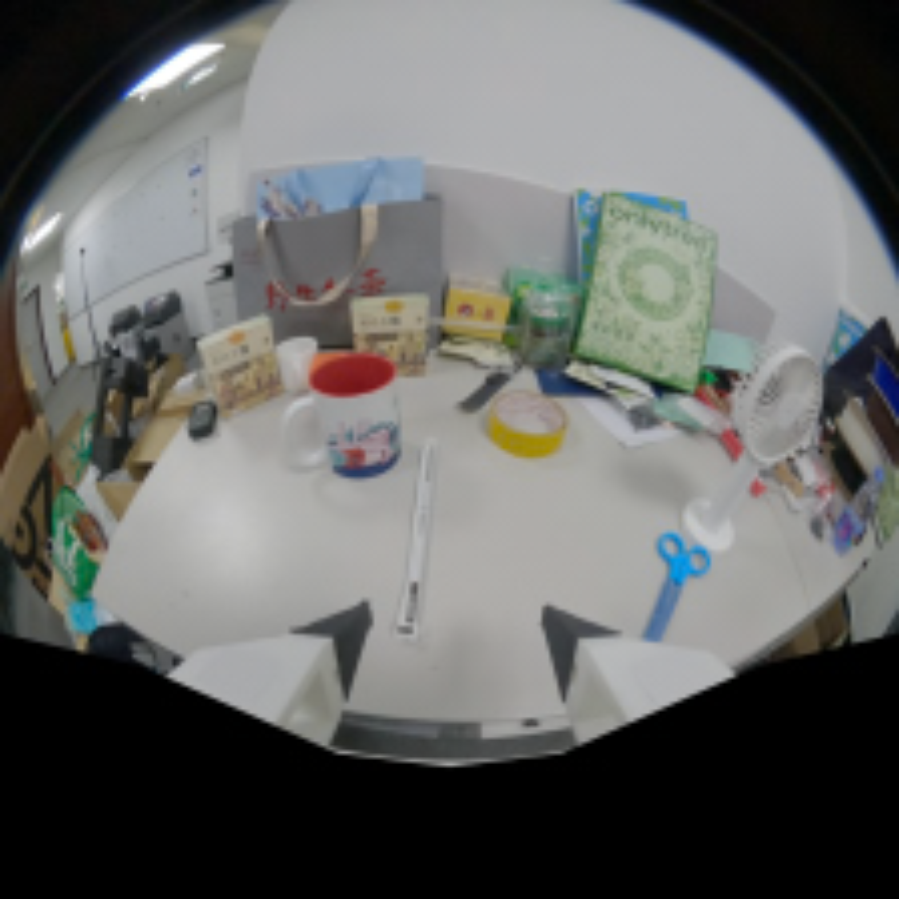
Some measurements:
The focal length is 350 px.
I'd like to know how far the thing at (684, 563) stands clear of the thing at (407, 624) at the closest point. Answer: about 165 mm
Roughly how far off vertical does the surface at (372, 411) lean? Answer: about 2 degrees
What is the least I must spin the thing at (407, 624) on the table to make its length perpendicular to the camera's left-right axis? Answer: about 1 degree
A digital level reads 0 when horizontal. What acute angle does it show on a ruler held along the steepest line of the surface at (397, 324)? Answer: about 87 degrees
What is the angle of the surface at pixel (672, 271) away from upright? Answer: about 24 degrees
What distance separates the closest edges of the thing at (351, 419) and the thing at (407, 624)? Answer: about 21 mm
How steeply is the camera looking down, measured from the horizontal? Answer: about 41 degrees
